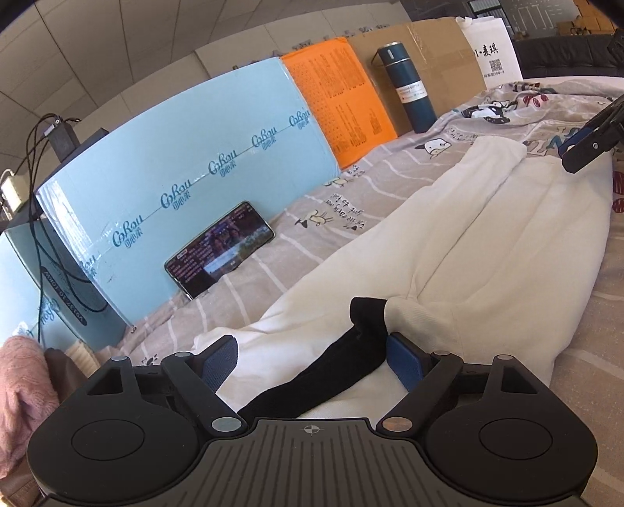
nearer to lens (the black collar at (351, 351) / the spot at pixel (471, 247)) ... the black collar at (351, 351)
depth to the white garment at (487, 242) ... 17.9 centimetres
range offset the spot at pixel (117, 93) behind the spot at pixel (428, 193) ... 247.0 centimetres
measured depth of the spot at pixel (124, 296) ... 34.2 centimetres
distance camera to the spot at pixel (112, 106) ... 278.5 centimetres
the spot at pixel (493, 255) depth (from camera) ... 16.8 centimetres
